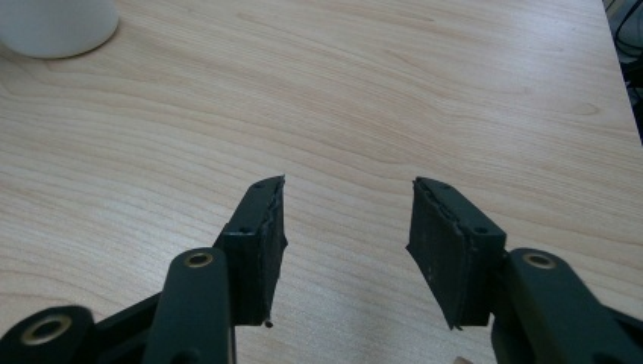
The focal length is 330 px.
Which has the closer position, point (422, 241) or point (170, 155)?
point (422, 241)

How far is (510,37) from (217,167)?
237mm

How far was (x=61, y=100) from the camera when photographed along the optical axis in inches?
7.39

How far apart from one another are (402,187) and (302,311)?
0.252ft

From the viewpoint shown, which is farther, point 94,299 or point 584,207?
point 584,207

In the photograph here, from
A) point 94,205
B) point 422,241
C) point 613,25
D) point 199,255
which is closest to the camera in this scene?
point 199,255

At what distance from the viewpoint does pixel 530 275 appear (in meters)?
0.06

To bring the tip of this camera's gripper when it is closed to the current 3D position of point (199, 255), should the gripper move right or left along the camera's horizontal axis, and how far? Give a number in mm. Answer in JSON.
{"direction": "left", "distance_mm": 35}

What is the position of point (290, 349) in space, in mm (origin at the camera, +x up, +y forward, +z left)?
(-62, 120, 11)

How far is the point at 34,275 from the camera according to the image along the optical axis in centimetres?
13.1

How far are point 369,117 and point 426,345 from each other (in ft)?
0.40

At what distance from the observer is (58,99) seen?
0.617 ft

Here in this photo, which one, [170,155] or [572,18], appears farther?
[572,18]

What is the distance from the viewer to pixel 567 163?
7.05 inches

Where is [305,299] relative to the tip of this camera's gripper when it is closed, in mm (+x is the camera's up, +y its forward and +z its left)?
(-40, 18, 15)

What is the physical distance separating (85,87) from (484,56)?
0.26 metres

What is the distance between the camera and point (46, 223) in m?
0.14

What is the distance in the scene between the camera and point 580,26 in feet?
0.86

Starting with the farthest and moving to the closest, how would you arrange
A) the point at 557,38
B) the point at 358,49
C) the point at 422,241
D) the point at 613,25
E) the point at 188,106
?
1. the point at 613,25
2. the point at 557,38
3. the point at 358,49
4. the point at 188,106
5. the point at 422,241

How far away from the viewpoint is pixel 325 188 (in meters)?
0.16

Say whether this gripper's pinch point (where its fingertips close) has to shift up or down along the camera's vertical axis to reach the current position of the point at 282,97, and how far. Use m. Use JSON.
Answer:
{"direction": "up", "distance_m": 0.057}

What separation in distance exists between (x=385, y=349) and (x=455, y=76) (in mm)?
176

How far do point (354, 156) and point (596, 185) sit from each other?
5.03 inches

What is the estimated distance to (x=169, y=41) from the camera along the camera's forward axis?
226 millimetres

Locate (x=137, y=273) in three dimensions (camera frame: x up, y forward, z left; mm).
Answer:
(-37, 133, 75)

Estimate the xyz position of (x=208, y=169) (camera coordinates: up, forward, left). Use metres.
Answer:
(0.006, 0.165, 0.056)

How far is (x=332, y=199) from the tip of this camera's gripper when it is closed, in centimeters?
4.6
